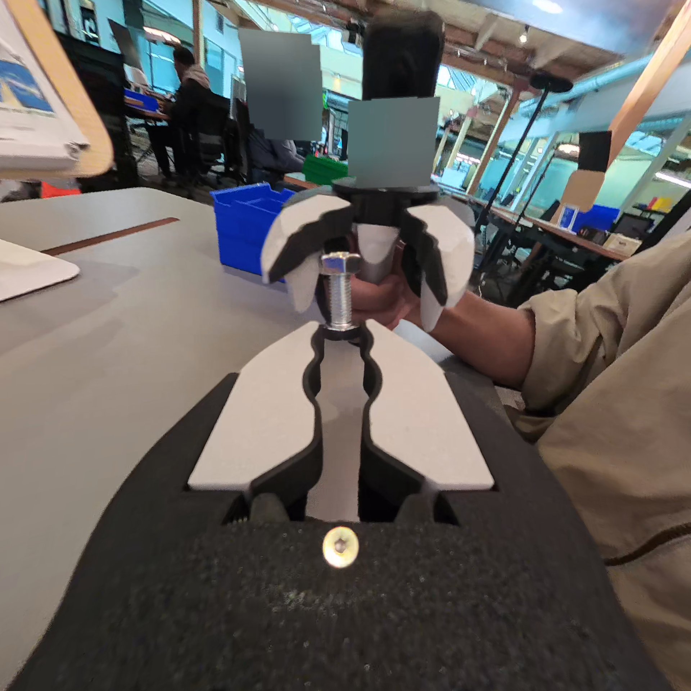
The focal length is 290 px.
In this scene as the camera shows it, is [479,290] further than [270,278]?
Yes

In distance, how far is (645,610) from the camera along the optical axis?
225mm

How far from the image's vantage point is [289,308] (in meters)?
0.403

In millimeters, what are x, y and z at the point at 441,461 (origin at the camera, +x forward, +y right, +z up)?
(67, 22, -27)

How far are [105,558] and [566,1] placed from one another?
4901 mm

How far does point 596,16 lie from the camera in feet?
9.379

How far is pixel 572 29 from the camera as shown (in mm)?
2984

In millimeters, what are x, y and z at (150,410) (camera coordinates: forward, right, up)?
(223, -150, -50)

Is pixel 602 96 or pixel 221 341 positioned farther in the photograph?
pixel 602 96

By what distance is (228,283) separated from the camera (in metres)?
0.418

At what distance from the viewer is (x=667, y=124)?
3.763 m

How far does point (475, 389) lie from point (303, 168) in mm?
1701

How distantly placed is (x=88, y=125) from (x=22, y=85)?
52 millimetres

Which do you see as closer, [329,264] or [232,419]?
[232,419]

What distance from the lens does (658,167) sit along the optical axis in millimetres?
3768

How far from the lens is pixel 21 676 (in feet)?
0.131

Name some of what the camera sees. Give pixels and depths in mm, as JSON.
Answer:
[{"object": "nut", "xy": [339, 333], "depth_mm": 126}, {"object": "grey desk", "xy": [112, 336], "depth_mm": 276}]

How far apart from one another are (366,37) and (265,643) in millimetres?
239
